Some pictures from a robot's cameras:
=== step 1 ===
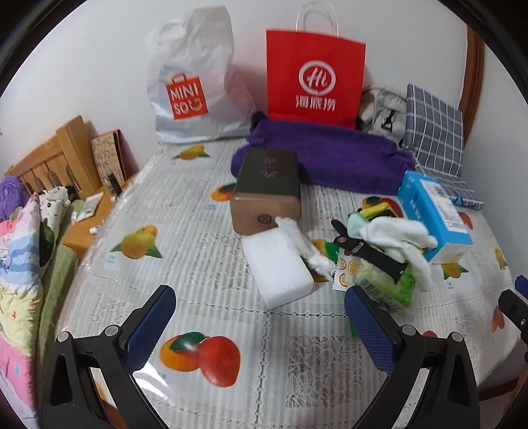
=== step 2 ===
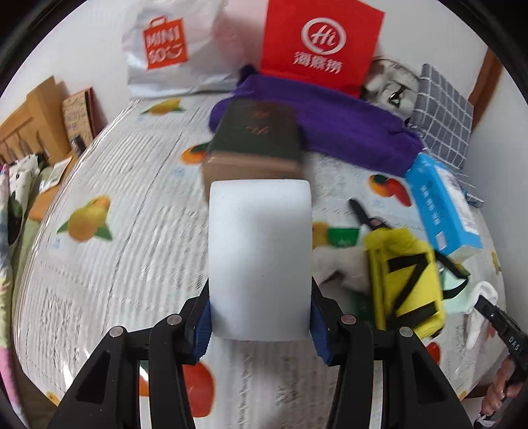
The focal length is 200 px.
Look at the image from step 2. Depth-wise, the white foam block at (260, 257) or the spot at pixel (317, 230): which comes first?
the white foam block at (260, 257)
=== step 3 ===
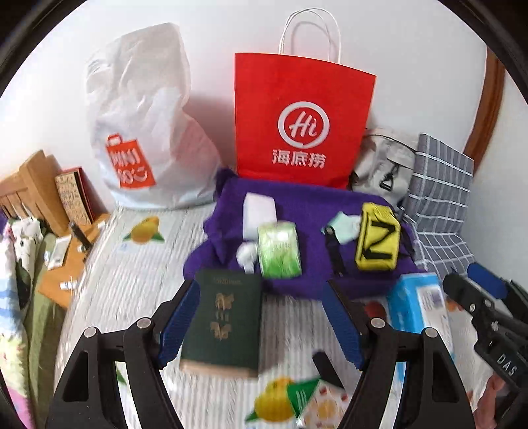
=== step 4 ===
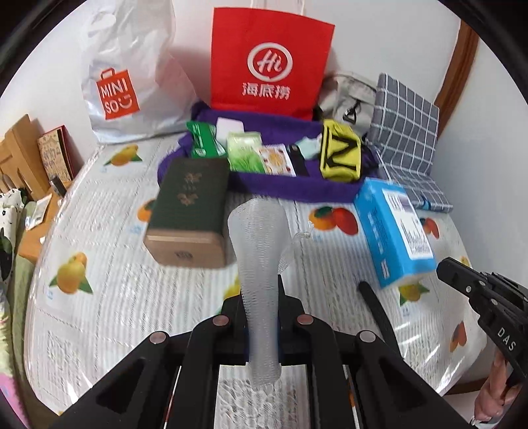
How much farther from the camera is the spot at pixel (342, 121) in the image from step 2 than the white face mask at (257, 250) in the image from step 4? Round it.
23 cm
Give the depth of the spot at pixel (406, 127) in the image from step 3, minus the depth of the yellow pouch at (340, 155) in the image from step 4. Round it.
6 cm
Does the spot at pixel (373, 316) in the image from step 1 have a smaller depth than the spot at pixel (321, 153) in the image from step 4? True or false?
true
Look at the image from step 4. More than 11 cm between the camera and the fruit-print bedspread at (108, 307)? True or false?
true
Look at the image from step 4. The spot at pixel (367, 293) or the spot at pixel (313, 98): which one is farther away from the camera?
the spot at pixel (313, 98)
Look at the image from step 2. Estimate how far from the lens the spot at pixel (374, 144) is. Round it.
about 23 cm
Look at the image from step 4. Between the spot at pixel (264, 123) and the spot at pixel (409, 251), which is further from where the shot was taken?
the spot at pixel (264, 123)
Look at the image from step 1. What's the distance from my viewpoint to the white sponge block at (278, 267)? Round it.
about 19 cm
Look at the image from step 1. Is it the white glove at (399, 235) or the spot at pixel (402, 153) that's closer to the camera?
the white glove at (399, 235)
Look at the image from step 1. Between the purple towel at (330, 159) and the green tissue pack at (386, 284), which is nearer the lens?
the green tissue pack
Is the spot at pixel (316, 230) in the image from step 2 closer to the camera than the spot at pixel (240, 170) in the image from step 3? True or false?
true
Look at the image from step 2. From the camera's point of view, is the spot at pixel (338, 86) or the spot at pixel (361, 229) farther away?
the spot at pixel (338, 86)
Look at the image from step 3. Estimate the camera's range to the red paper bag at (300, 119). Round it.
about 29 cm
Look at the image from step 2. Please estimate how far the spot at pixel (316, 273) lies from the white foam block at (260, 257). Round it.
about 8 cm
